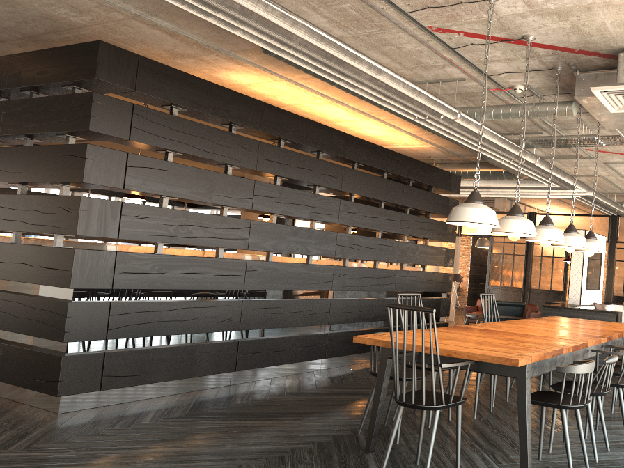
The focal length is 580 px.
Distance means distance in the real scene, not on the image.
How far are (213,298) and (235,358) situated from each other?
0.62 meters

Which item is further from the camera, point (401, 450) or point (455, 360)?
point (401, 450)

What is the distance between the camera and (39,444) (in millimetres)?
4260

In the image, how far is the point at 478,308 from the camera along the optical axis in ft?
41.6

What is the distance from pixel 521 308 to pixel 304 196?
4.97 metres

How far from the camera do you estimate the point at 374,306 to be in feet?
24.6

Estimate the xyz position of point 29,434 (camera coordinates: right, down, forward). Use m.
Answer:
(-1.70, 1.29, 4.49)

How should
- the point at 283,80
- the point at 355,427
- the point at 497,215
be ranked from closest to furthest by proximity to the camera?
the point at 355,427
the point at 283,80
the point at 497,215

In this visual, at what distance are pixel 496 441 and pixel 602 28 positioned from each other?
10.4 ft

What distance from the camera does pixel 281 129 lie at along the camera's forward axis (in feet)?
20.7

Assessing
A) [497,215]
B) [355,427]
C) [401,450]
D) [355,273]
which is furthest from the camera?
[497,215]

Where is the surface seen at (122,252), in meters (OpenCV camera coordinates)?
(-1.37, 0.15, 5.22)

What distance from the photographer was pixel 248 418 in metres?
4.82

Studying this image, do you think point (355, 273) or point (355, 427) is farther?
point (355, 273)

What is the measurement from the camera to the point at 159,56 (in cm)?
643

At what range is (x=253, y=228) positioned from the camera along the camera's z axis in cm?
610

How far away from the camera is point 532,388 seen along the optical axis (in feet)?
19.8

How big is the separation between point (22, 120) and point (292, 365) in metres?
3.19

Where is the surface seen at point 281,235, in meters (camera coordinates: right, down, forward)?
(-0.28, 0.01, 6.36)

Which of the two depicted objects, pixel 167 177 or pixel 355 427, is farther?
pixel 167 177

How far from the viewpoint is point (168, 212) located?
18.0 feet

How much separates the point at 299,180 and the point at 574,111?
296 cm

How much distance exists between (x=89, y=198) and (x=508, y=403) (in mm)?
3871
